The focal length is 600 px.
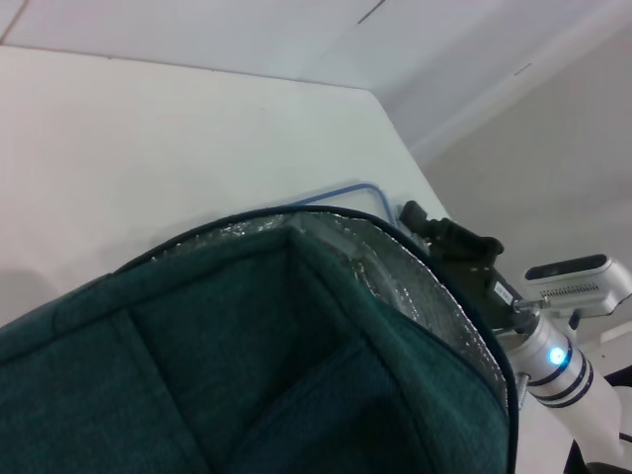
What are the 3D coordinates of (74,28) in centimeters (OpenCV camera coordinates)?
(-17.2, -15.5, 44.5)

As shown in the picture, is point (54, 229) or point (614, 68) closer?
point (54, 229)

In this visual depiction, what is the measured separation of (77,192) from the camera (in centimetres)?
41.1

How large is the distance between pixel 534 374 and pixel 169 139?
0.370m

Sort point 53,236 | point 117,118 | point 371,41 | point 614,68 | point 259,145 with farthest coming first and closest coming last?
point 614,68 > point 371,41 > point 259,145 > point 117,118 > point 53,236

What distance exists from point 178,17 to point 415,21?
0.353 meters

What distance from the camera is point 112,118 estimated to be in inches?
18.54

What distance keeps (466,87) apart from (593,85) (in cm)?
41.0

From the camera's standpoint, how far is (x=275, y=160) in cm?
61.6

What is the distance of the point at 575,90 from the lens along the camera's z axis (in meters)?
1.377

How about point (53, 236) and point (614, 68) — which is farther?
point (614, 68)

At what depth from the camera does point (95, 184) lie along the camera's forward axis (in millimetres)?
425

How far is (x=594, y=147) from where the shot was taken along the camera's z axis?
1.398 m

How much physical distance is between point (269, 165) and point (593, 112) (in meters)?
1.053

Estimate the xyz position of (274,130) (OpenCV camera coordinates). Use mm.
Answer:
(-38, -117, 642)

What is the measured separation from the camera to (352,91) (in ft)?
2.789

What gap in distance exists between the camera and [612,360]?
1555mm

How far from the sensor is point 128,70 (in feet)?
1.684

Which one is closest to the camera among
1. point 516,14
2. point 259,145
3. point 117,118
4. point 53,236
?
point 53,236

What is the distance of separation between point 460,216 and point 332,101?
891mm

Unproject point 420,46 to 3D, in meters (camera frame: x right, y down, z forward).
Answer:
(0.152, -0.266, 0.834)

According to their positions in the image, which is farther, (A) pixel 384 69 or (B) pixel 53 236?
(A) pixel 384 69

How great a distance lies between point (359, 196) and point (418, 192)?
16.3 cm
